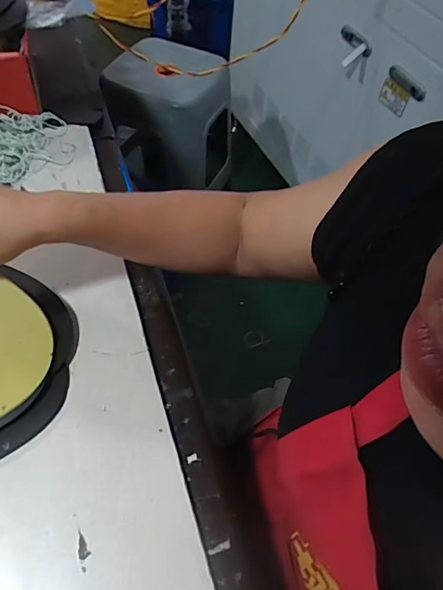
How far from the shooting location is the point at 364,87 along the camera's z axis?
3.217ft

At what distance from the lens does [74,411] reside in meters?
0.394

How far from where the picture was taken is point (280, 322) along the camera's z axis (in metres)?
1.289

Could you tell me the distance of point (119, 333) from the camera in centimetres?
43.5

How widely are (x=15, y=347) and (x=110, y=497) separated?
15.9 cm

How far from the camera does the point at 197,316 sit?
4.198 feet

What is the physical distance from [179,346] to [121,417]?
8.9 centimetres

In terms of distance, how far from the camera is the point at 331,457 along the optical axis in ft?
0.865

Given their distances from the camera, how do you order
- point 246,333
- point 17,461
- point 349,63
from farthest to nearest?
point 246,333
point 349,63
point 17,461

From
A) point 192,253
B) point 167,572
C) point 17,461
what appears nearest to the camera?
point 167,572

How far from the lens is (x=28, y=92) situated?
572mm

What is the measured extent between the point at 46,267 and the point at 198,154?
1.063 m

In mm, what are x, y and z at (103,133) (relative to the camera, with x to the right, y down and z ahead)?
(-165, -227, 617)

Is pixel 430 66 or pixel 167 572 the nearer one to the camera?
pixel 167 572

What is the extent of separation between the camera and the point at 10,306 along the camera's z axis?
16.23 inches

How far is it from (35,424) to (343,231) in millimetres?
300

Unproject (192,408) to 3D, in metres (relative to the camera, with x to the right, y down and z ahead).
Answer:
(-0.026, 0.105, 0.409)

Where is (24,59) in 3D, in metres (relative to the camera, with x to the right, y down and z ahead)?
(-0.244, -0.294, 0.547)

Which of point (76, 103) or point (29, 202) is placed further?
point (76, 103)

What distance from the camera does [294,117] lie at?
127.3 centimetres

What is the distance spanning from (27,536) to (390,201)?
1.174ft

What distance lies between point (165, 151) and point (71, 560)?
1434 millimetres
